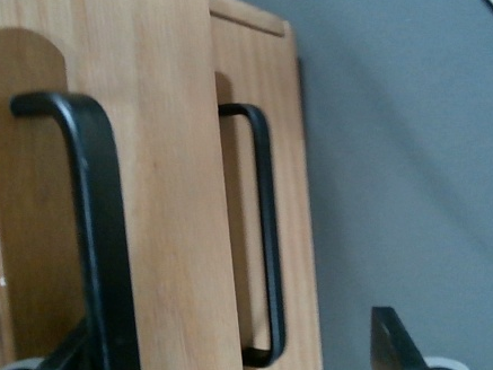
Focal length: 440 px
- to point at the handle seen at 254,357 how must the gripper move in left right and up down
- 0.2 cm right / 8.7 cm down
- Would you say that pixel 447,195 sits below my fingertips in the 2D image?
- no
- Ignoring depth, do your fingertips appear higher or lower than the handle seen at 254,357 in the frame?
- higher
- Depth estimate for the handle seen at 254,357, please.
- around 28.2 cm
